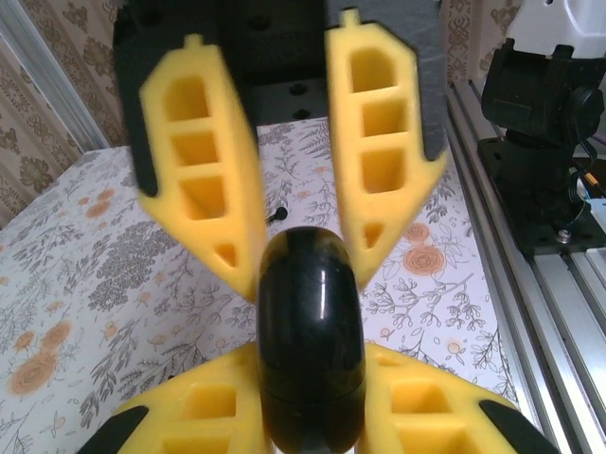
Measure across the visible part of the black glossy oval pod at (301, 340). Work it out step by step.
Actual size ≈ 1.9 cm
Edge pixels: (258, 343), (363, 337)
Size in pixels = √((363 − 258)² + (343 − 337)²) = 105 px
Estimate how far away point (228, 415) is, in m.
0.069
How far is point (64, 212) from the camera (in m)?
0.595
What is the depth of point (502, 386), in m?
0.260
